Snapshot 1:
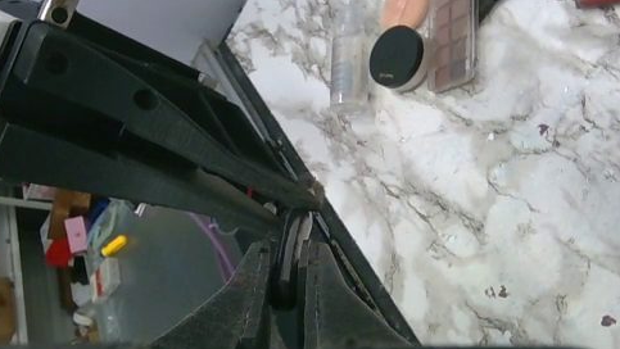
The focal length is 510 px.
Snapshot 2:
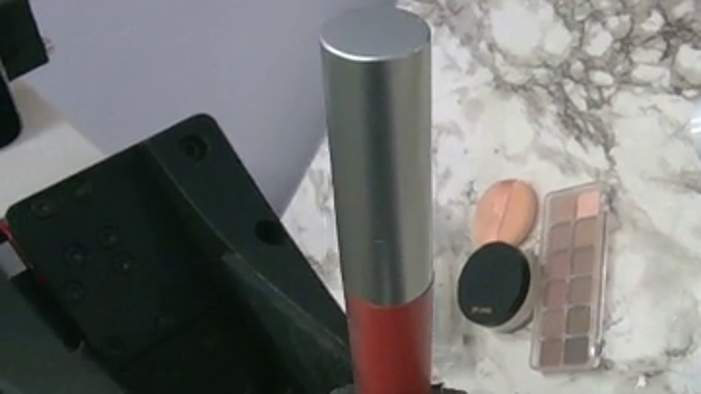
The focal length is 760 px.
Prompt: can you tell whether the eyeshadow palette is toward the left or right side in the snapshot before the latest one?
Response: Right.

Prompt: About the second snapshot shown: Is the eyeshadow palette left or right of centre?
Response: Right.

